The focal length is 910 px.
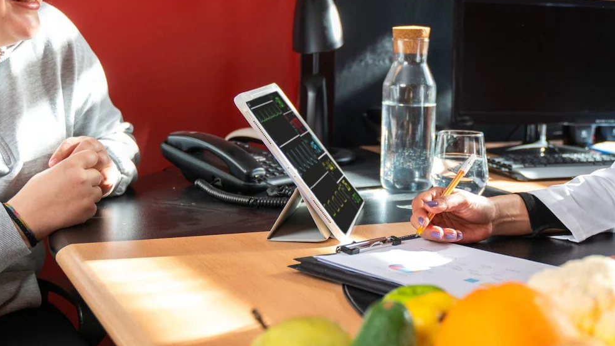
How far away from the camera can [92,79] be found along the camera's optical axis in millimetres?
2046

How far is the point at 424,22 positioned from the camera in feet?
8.55

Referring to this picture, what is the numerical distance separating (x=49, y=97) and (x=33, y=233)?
506 millimetres

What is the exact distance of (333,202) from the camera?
144 centimetres

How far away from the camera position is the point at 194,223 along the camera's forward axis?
1566 mm

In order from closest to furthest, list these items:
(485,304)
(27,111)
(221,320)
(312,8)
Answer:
(485,304), (221,320), (27,111), (312,8)

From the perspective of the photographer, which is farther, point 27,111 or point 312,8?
point 312,8

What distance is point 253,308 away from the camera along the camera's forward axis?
1.06m

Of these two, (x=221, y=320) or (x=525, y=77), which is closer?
(x=221, y=320)

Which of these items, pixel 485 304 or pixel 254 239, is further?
pixel 254 239

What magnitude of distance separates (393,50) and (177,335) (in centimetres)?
165

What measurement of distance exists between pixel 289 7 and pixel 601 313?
2.20 meters

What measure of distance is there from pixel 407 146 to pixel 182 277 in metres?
0.84

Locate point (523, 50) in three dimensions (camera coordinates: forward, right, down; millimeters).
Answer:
(2471, 596, -340)

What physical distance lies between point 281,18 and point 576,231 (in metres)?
1.47

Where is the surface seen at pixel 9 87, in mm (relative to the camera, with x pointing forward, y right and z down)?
(1789, -577, -166)

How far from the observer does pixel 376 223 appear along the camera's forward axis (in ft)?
5.07

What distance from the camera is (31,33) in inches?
68.5

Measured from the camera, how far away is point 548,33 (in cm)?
249

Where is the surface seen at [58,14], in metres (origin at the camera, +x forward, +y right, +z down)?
(2.03, -0.55, -0.35)

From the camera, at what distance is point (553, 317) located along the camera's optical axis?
23.4 inches

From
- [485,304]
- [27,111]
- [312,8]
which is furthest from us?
[312,8]

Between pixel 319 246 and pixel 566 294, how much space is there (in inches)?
30.5
